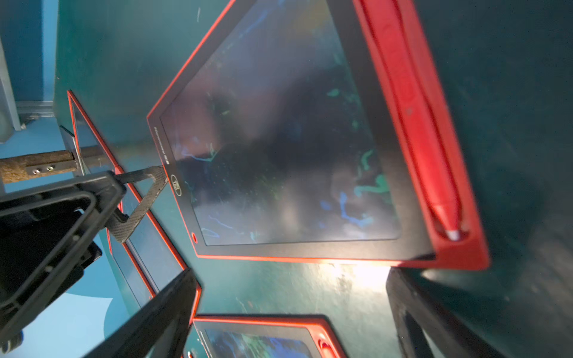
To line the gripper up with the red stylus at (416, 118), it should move 4 centimeters right and 7 centimeters up.
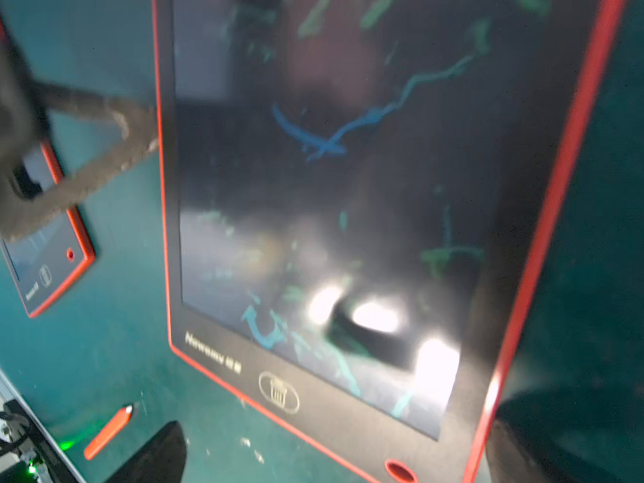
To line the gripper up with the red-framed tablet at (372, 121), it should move 1 centimeter right and 8 centimeters up.
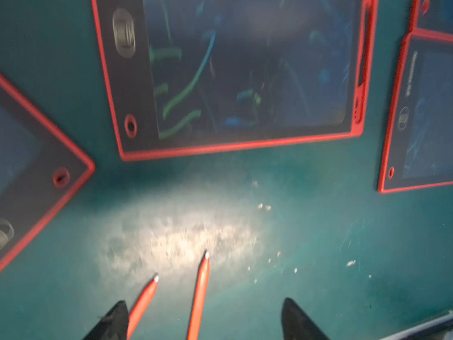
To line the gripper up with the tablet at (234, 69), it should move 2 centimeters right and 9 centimeters up.
